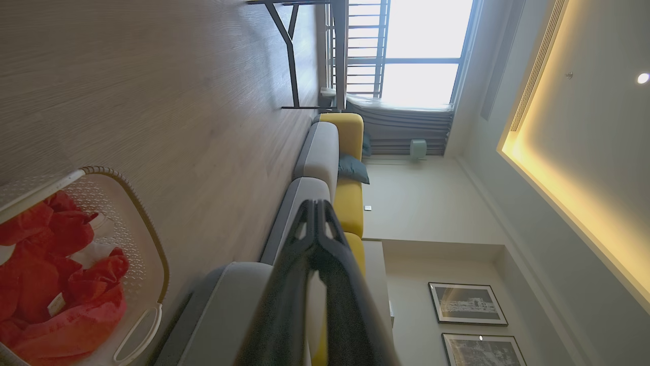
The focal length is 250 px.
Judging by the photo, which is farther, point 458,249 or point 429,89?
point 429,89

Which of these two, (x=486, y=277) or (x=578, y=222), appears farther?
(x=486, y=277)

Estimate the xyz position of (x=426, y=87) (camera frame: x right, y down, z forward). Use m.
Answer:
(1.486, -1.250, 3.557)

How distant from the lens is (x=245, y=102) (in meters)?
1.17

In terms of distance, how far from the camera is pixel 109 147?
20.33 inches

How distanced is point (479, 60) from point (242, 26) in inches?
121.96

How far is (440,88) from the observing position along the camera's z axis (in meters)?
3.54

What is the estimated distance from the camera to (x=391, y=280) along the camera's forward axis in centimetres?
238.9

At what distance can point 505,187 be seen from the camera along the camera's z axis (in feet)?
8.77

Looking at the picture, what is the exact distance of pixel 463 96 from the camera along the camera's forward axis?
3.29 metres

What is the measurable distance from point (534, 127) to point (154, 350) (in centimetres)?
325.7

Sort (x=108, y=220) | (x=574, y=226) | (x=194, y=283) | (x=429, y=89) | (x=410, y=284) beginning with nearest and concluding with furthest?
(x=108, y=220)
(x=194, y=283)
(x=574, y=226)
(x=410, y=284)
(x=429, y=89)

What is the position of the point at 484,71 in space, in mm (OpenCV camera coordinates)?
(2047, -1305, 3090)

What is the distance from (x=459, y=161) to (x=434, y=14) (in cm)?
201.7

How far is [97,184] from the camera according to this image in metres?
0.38

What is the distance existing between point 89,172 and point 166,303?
0.53 meters

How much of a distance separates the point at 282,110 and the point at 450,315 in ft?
7.19

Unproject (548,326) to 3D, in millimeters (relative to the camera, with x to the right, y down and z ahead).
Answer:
(1691, 1143, 1762)

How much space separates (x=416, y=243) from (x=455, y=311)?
0.66 m

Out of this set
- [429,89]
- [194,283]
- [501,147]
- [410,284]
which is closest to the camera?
[194,283]

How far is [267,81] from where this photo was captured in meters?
1.47

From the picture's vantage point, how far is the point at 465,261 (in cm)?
253.4

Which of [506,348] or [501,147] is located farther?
[501,147]
